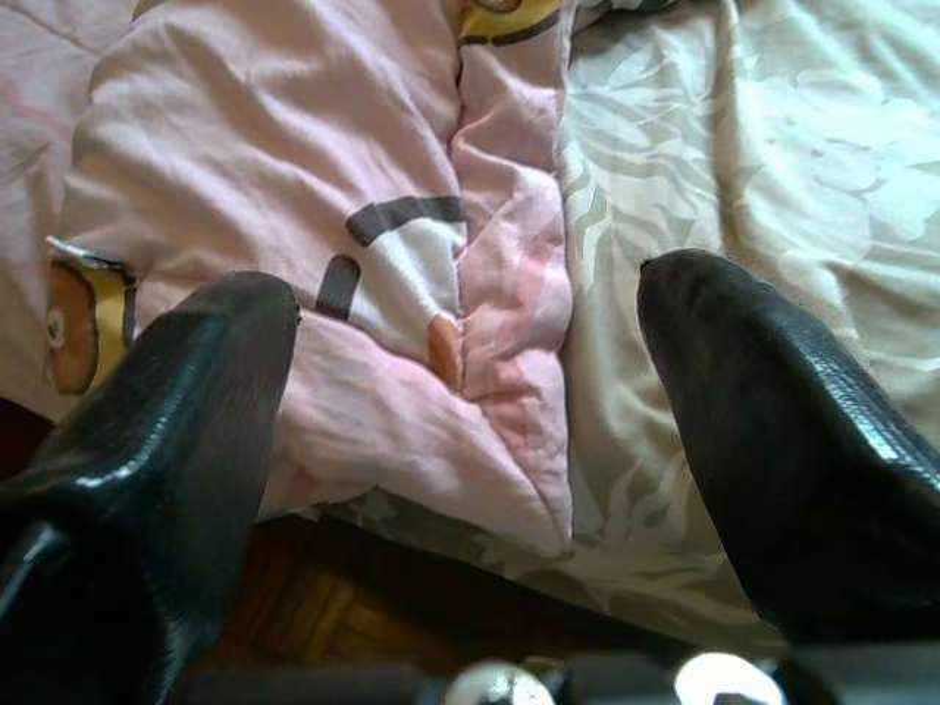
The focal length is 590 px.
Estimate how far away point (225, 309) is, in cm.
7.2
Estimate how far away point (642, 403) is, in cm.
22.0
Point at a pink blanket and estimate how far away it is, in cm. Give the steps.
Pixel: (350, 147)
Edge pixels: (53, 274), (566, 276)
Span in the image = √((566 - 53)² + (276 - 274)²) = 513 px
Actual span ≈ 18.6 cm
Depth = focal length × actual span / span in the image = 590 × 18.6 / 513 = 21.4 cm
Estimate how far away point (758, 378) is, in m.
0.07
